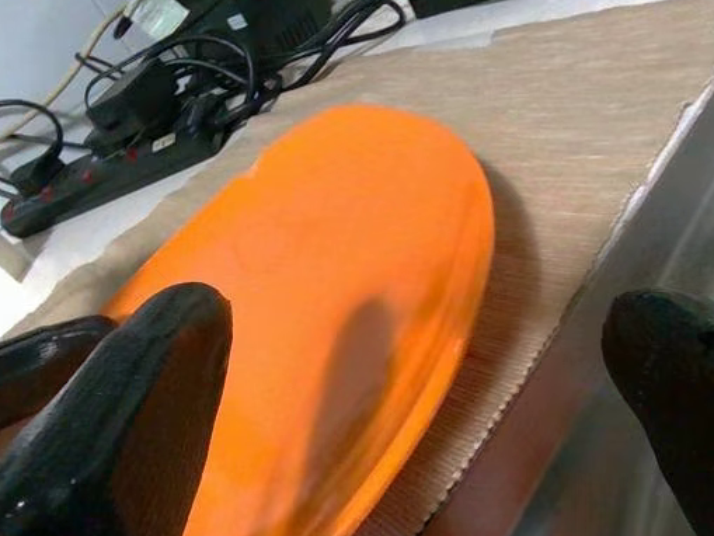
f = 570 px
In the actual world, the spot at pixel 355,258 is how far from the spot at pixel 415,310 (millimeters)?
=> Close to 37 mm.
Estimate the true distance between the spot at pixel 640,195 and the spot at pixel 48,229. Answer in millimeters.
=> About 526 mm.
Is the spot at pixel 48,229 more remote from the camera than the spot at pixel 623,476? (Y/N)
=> Y
